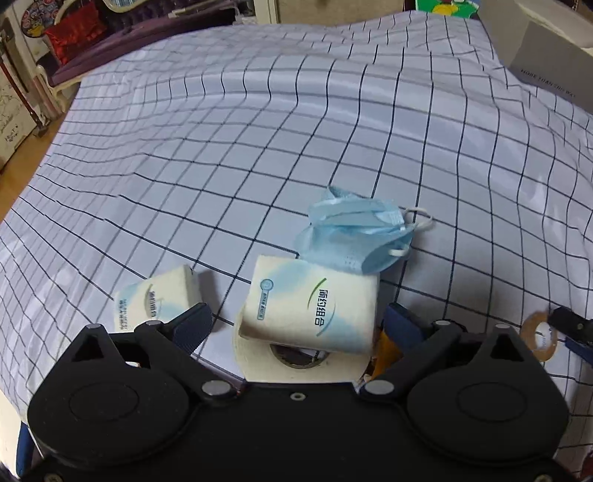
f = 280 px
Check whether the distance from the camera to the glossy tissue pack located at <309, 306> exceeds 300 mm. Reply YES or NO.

NO

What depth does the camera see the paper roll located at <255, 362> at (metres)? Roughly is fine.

0.16 m

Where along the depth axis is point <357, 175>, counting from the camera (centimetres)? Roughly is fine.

25 cm

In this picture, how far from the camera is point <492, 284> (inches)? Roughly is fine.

7 in

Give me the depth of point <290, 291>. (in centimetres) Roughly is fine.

15 cm

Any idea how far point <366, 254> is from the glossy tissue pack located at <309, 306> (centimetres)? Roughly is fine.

4 cm

